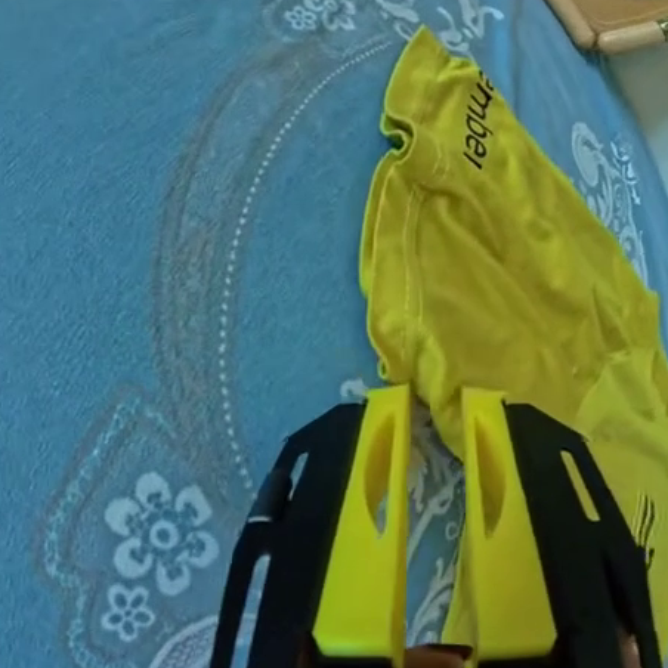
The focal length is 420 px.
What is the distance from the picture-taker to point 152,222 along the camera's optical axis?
0.217 metres

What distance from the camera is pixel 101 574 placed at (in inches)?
6.72

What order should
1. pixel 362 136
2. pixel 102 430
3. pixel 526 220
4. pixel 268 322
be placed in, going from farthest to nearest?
pixel 526 220 > pixel 362 136 > pixel 268 322 > pixel 102 430

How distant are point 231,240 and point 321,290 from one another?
0.214 ft

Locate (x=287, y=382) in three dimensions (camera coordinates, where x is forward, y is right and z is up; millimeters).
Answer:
(248, -28, -28)

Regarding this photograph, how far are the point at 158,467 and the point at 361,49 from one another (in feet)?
1.152

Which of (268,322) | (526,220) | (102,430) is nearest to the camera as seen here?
(102,430)

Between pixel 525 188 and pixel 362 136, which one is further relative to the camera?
pixel 525 188

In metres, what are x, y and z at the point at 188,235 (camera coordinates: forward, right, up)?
(0.228, -0.082, 0.055)

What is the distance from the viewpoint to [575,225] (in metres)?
0.468

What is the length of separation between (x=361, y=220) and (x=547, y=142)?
0.374 metres

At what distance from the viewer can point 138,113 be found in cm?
21.6

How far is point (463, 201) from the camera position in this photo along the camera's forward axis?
33.5cm

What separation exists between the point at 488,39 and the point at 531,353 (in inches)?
16.55

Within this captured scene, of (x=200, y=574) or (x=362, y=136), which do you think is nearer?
(x=200, y=574)

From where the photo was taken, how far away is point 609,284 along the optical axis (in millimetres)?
496

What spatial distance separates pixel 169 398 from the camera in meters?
0.209

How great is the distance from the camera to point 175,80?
230 mm

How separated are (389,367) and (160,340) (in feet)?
0.483

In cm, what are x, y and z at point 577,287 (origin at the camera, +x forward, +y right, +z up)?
(41.8, 27.1, 6.2)

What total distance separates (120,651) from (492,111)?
1.777ft

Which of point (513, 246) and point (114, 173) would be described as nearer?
point (114, 173)

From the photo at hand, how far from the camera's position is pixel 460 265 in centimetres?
33.5
